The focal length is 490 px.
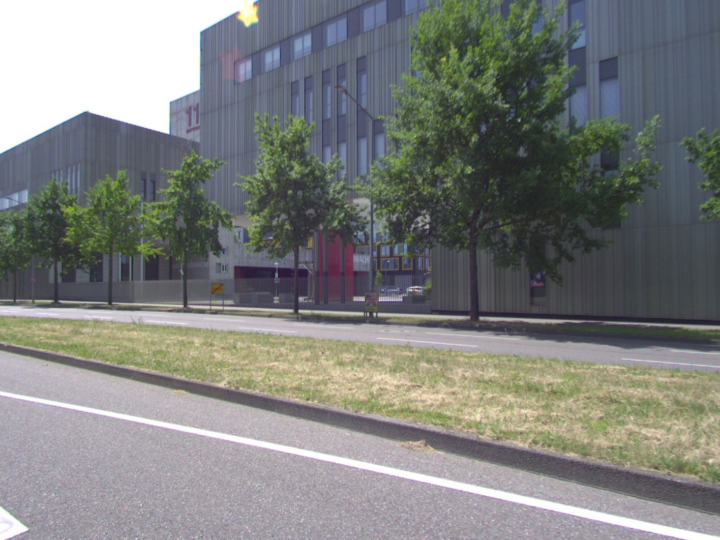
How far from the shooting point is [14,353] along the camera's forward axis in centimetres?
971

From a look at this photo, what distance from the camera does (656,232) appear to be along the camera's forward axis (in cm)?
2295

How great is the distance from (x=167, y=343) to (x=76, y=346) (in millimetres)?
1755

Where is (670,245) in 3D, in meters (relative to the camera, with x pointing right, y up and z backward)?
(13.30, 1.04, -22.68)

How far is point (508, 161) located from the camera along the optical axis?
60.4 feet

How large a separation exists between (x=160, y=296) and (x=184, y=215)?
648 inches

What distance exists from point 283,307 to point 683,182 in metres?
24.3

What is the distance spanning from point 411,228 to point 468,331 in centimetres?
548

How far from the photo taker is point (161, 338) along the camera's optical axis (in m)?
10.9

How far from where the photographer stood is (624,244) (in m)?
23.6

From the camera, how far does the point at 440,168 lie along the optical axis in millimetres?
20737

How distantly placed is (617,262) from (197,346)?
20.7 m

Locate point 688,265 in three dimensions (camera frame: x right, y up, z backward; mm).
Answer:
(13823, 165, -22299)

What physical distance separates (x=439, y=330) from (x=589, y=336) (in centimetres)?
483

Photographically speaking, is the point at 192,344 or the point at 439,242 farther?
the point at 439,242

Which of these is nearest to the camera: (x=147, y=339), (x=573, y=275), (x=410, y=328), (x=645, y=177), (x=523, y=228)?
(x=147, y=339)

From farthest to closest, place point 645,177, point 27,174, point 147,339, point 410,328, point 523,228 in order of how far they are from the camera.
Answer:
point 27,174 > point 523,228 > point 410,328 > point 645,177 > point 147,339

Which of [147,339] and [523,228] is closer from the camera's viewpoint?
[147,339]

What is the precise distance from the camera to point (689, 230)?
22338mm

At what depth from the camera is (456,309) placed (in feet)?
92.1

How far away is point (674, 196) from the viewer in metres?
22.6

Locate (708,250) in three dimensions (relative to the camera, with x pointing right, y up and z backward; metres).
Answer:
(14.37, 0.81, -21.94)

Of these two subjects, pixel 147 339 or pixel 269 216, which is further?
pixel 269 216
